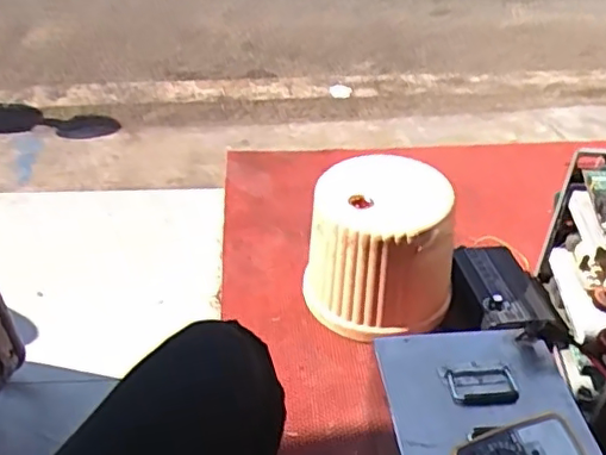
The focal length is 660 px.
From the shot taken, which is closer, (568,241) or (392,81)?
(568,241)

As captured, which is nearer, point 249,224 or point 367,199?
point 367,199

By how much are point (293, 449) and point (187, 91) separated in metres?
1.392

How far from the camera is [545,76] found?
2177mm

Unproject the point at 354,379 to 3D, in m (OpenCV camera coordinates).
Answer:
(0.089, 0.263, 1.152)

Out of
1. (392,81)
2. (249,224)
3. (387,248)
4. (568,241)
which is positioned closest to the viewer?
(387,248)

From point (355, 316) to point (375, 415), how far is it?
0.193 meters

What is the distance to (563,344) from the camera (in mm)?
1222

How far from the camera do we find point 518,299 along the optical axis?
4.080ft

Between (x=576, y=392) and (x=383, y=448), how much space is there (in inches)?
14.48

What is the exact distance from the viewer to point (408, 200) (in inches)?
45.87

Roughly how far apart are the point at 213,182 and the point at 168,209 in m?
0.141

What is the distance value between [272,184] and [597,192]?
784mm

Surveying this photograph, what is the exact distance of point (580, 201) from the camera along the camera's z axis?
1.207m

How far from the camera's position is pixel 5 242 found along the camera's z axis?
149.2 cm

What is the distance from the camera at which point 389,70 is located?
2291 mm

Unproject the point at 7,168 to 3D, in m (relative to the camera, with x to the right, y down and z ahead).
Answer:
(-0.816, -0.163, 1.817)

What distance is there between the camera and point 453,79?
7.044ft

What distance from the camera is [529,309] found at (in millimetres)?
1249

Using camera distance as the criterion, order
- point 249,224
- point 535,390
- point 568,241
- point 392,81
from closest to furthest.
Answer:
point 535,390 < point 568,241 < point 249,224 < point 392,81

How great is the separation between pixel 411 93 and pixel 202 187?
82.2 cm

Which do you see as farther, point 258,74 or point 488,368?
point 258,74

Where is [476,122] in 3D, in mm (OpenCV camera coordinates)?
(504, -306, 1939)
